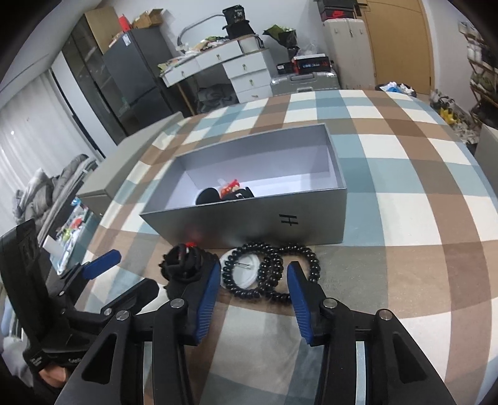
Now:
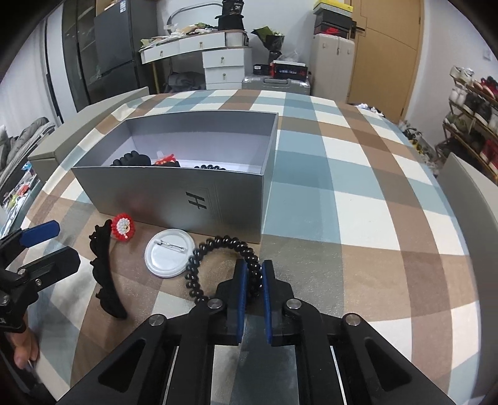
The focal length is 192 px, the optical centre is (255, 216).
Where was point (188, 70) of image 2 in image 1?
[214, 83]
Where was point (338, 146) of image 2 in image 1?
[375, 142]
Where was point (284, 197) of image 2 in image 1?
hidden
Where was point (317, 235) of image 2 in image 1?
[363, 240]
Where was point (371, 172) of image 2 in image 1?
[409, 164]
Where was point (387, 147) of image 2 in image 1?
[422, 131]
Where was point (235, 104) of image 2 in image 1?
[269, 115]
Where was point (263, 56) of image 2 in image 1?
[283, 54]
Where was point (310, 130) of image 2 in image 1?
[346, 129]
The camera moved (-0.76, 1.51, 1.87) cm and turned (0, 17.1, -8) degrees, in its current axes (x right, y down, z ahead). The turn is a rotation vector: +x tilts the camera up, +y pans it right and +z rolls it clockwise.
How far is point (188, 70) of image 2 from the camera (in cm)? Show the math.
Same point in image 1: (214, 83)
Lens distortion: too large to triangulate
Depth ~ 149.3 cm
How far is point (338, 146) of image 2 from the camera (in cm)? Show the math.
Same point in image 1: (375, 142)
Lens distortion: too large to triangulate
Depth ~ 24.3 cm
